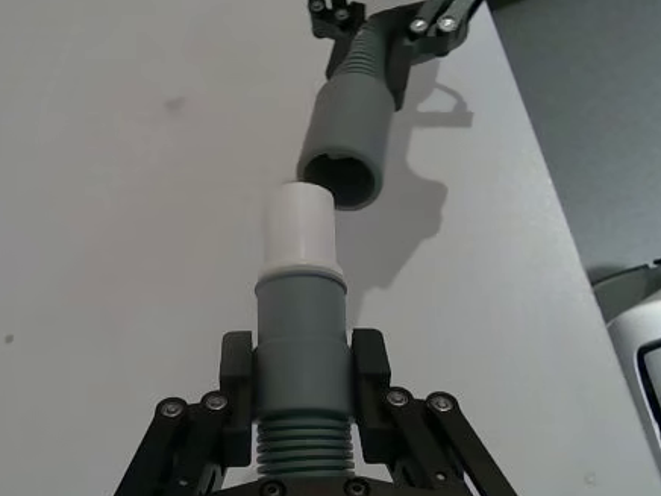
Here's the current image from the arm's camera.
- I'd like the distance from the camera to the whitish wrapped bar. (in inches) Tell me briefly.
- No whitish wrapped bar in view, so I can't say.
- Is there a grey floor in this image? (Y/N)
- Y
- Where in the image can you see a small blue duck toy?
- No small blue duck toy in view, so I can't say.
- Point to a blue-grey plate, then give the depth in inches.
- I don't see a blue-grey plate.
